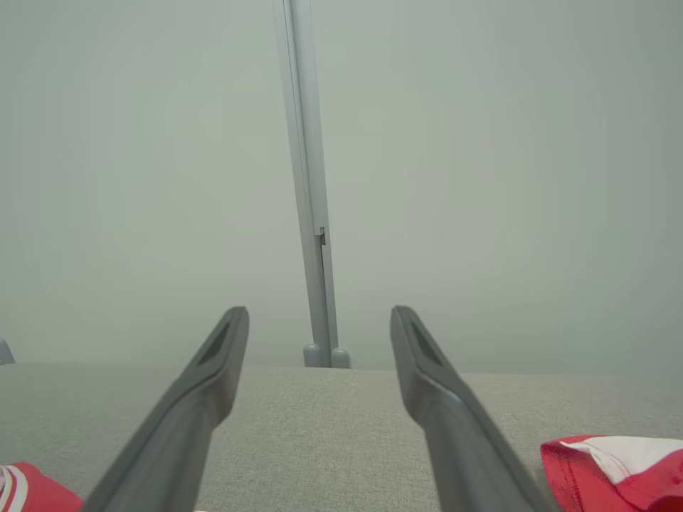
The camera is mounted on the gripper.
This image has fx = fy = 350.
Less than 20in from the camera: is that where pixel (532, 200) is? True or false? False
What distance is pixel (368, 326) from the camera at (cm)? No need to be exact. It's roughly 72cm from the lens.
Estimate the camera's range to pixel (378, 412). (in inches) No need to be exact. Pixel (378, 412) sits about 14in away.
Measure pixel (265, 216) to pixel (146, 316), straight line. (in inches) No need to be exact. Somewhere around 16in.
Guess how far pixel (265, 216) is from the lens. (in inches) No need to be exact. Around 28in.
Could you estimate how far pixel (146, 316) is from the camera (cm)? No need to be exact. Maybe 83cm.
